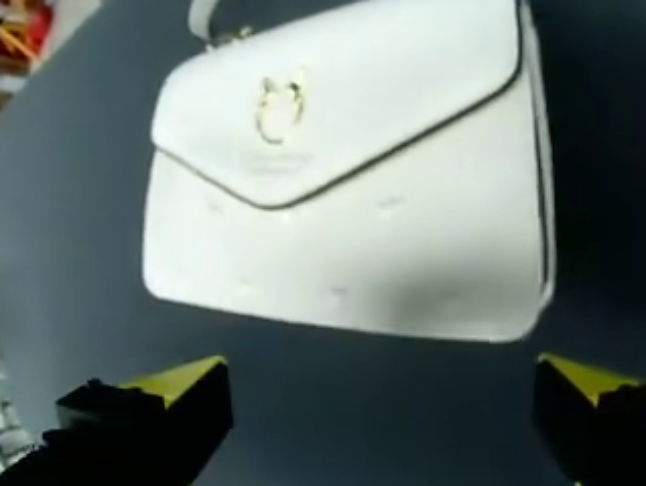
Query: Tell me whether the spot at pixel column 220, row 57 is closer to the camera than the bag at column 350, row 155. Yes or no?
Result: no
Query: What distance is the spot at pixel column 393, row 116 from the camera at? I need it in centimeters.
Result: 14.0 centimeters from the camera.
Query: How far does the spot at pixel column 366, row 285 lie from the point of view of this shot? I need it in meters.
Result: About 0.151 meters from the camera.
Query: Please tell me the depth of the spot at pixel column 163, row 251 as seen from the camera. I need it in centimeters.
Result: Depth: 21.4 centimeters.
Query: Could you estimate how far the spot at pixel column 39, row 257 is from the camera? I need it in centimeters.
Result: The camera is 51.3 centimeters from the spot at pixel column 39, row 257.
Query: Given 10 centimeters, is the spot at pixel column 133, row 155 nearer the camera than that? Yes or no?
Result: no
